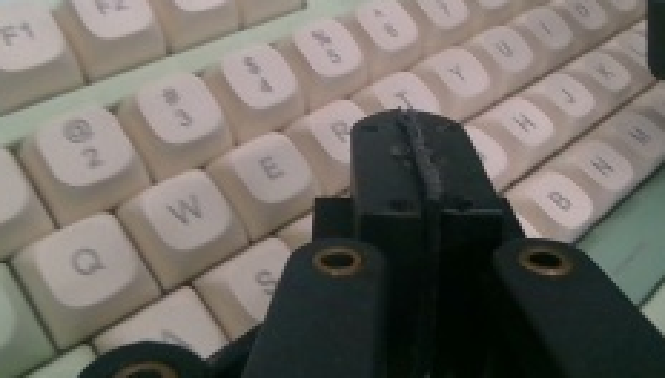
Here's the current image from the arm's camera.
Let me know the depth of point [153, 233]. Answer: Approx. 4.2 in
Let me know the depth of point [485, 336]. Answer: Approx. 3.0 in
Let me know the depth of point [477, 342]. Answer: Approx. 3.1 in
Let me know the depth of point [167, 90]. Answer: Approx. 4.7 in
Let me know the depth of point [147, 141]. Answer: Approx. 4.5 in
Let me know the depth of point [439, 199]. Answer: Approx. 3.0 in
